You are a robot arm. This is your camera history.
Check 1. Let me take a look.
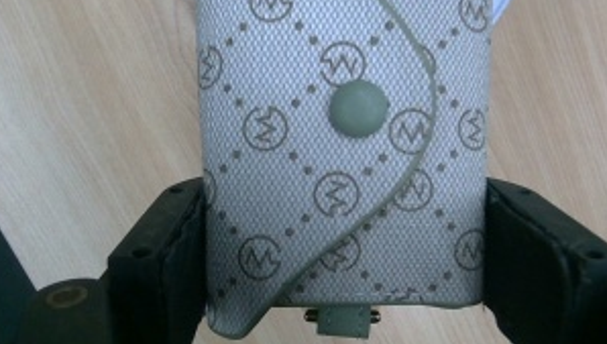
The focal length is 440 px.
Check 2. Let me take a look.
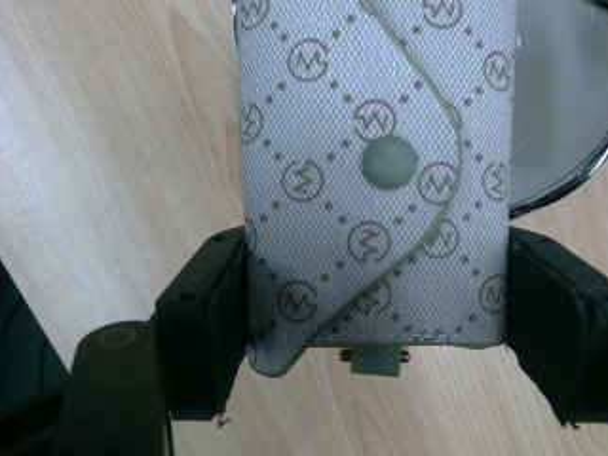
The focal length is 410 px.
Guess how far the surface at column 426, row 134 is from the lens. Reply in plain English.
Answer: About 78 mm from the camera.
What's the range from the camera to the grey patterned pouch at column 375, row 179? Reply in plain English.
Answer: It's 80 mm away.
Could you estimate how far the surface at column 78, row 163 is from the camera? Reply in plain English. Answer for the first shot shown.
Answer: 225 mm, roughly.
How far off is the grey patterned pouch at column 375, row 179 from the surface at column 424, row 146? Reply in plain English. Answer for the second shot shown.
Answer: Looks like 11 mm.
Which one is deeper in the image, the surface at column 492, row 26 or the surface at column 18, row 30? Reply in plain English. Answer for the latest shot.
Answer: The surface at column 18, row 30, it's more distant.
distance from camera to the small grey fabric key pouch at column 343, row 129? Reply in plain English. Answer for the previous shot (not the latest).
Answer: Looks like 80 mm.
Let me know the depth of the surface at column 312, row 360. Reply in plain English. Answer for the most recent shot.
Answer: I'd say 233 mm.
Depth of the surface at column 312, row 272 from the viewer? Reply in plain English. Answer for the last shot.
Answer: About 84 mm.
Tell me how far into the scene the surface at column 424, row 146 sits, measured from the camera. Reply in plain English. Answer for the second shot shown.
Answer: It's roughly 78 mm from the lens.
